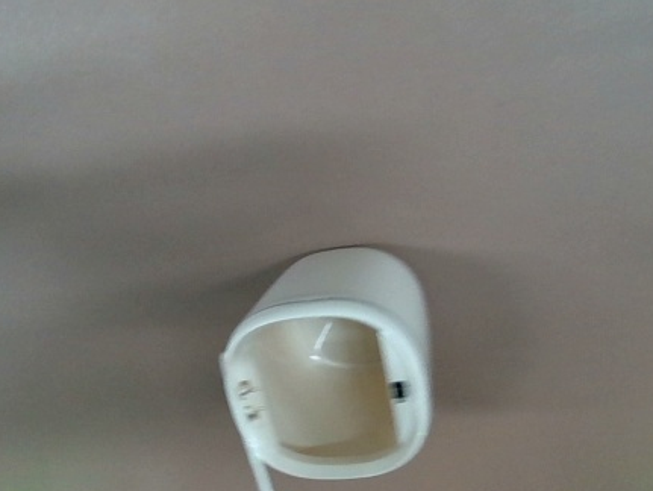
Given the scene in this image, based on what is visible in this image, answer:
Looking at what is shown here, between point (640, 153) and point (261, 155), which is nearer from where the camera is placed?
point (640, 153)

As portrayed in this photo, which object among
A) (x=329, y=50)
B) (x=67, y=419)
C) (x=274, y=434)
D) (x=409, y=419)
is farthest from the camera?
(x=67, y=419)

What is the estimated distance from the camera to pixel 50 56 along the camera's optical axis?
0.472 m

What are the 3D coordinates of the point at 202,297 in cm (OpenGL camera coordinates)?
(-11.0, -4.7, -51.9)

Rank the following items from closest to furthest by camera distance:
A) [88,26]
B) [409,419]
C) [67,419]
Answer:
[409,419]
[88,26]
[67,419]

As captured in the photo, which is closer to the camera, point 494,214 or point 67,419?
point 494,214

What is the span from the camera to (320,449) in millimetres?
405

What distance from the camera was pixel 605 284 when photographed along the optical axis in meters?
0.445

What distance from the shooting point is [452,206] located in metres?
0.449

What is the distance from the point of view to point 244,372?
0.380 meters

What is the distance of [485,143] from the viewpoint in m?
0.429

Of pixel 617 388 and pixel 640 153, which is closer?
pixel 640 153

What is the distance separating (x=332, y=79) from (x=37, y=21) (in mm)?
235

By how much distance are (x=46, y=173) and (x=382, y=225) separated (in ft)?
0.954

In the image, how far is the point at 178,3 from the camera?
1.442 ft

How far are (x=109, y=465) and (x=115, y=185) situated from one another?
314 mm

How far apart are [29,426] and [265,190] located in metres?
0.388

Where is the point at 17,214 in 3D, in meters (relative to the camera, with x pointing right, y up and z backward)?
(-0.275, 0.027, -0.528)

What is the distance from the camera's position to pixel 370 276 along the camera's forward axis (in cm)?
40.3

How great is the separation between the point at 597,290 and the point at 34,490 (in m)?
0.633

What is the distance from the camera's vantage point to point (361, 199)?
1.512 ft

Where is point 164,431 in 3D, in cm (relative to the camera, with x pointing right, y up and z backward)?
(-16.4, -18.8, -58.1)

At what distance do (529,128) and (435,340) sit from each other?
0.186 meters
